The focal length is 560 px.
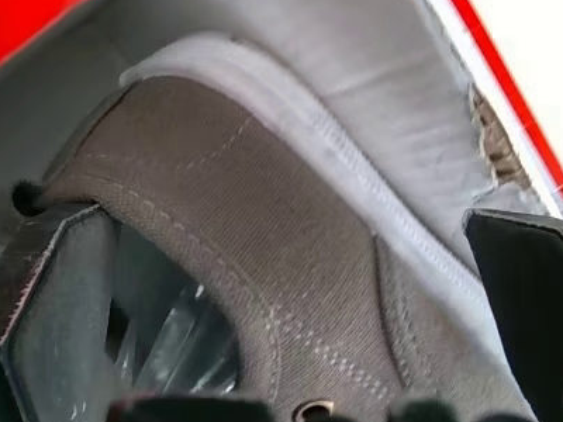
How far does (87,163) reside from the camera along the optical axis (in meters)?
0.093

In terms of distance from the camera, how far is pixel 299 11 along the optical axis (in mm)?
116

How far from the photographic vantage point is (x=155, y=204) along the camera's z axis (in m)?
0.090

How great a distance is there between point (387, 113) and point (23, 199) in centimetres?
7.7

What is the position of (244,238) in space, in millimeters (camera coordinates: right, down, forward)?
(-7, 5, 97)

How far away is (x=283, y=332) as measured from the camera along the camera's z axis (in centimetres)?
9.5

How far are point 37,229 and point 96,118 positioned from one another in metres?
0.036

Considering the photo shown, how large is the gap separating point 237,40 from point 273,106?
0.019m

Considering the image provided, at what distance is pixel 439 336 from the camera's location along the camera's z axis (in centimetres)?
11.6

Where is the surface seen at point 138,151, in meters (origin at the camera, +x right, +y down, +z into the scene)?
(-0.025, -0.010, 0.095)

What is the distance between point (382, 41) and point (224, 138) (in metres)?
0.040

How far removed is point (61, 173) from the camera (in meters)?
0.096

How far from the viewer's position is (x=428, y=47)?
0.113 meters

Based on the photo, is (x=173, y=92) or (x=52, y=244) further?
(x=173, y=92)

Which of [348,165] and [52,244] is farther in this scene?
[348,165]

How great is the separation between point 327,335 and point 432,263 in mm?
33

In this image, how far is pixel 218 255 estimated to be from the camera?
9.3 cm

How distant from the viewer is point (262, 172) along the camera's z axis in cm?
10.3

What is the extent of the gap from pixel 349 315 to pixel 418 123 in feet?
0.152

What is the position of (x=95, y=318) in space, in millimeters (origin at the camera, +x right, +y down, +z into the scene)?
(-29, 17, 85)
